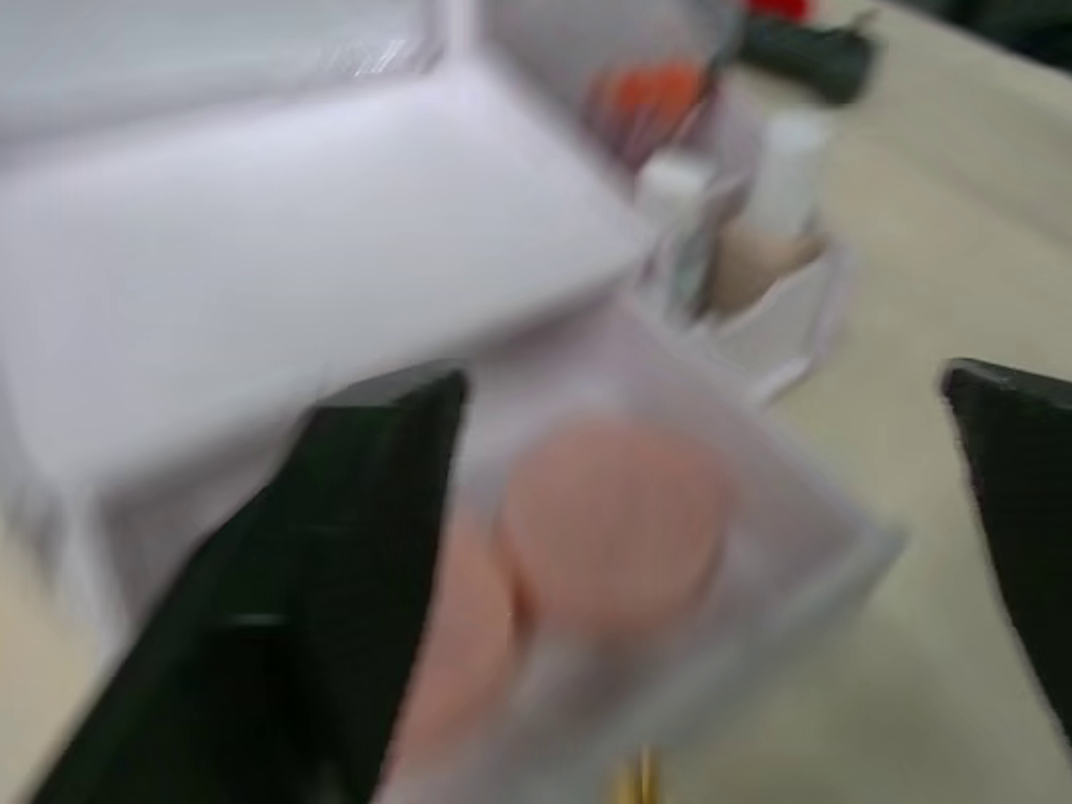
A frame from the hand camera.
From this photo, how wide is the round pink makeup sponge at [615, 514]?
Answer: 5.3 cm
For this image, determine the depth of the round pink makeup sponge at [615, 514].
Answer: 19.2 cm
